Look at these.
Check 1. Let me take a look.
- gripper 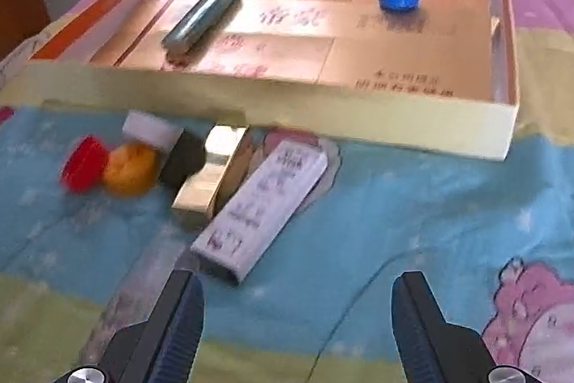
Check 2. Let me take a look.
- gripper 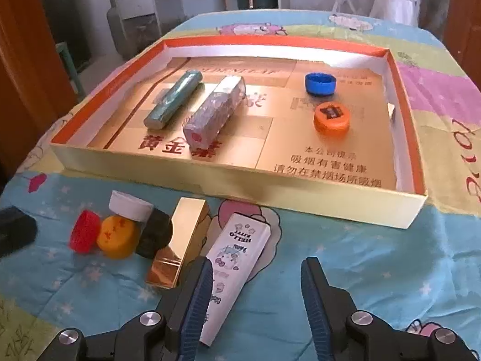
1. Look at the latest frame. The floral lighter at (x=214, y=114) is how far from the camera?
By my estimate, the floral lighter at (x=214, y=114) is 22.0cm from the camera.
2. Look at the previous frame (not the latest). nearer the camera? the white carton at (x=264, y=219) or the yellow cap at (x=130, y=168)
The nearer to the camera, of the white carton at (x=264, y=219) and the yellow cap at (x=130, y=168), is the white carton.
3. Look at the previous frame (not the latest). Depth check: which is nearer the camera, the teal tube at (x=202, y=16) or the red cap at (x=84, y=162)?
Of the teal tube at (x=202, y=16) and the red cap at (x=84, y=162), the camera is closer to the red cap.
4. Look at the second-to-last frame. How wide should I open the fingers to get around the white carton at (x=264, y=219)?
The width of the white carton at (x=264, y=219) is 2.7cm.
